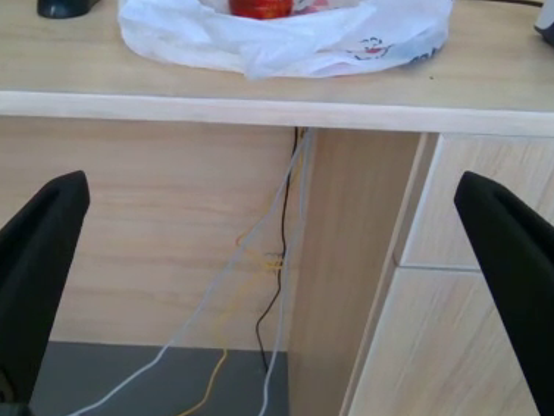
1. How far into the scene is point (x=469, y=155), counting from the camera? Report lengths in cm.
36.9 cm
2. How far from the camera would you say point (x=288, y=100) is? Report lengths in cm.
33.4 cm
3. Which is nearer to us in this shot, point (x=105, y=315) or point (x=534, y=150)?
Point (x=534, y=150)
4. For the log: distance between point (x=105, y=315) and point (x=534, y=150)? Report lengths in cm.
110.0 cm
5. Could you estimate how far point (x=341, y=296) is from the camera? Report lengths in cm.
63.5 cm
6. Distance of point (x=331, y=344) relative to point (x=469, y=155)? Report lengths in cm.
40.3 cm
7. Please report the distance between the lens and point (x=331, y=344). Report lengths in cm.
69.1 cm
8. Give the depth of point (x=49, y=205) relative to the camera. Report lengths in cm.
11.0 cm
